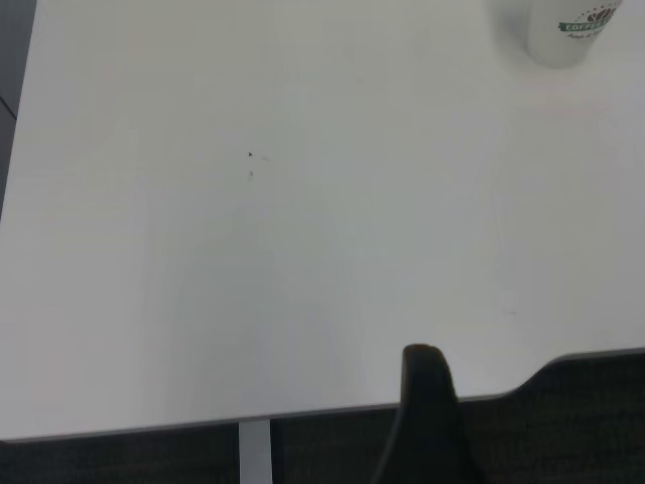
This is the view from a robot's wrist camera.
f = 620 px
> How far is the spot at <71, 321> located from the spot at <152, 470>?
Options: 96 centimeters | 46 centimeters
96 centimeters
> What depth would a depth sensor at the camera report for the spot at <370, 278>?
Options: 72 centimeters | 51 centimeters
51 centimeters
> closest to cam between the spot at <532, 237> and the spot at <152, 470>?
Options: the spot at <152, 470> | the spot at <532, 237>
the spot at <532, 237>
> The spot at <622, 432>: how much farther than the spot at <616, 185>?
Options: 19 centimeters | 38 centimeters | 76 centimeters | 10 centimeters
76 centimeters
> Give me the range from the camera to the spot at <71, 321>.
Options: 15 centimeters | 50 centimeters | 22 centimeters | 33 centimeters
50 centimeters
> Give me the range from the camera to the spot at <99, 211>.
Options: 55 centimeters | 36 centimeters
55 centimeters
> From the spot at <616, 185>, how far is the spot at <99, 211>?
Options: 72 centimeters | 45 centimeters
45 centimeters
